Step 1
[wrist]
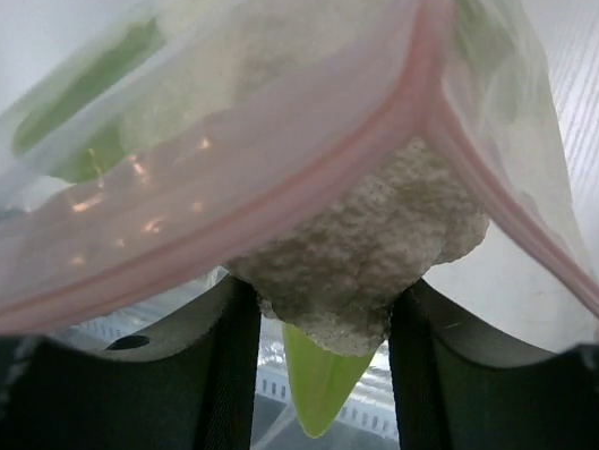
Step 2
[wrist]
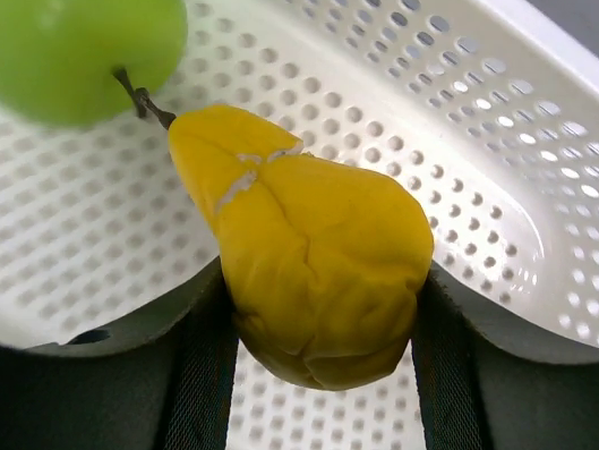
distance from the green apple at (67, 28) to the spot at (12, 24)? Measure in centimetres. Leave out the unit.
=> 1.5
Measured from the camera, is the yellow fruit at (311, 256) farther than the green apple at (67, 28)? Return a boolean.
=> False
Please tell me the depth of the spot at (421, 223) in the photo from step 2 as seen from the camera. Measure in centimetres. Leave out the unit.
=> 11.9
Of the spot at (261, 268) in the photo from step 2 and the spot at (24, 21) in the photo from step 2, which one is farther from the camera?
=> spot at (24, 21) in the photo from step 2
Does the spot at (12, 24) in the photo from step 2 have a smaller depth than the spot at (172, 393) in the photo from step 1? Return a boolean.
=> False
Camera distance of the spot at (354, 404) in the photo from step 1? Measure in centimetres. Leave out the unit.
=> 44.1
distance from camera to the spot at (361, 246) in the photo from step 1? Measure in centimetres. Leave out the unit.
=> 11.4
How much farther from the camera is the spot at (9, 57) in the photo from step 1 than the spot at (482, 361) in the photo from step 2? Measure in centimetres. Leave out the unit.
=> 32.0
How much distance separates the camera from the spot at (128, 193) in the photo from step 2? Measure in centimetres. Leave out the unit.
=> 21.3
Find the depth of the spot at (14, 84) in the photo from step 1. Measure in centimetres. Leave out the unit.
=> 41.5
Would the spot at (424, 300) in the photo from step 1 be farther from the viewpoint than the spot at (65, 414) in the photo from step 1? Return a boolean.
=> True
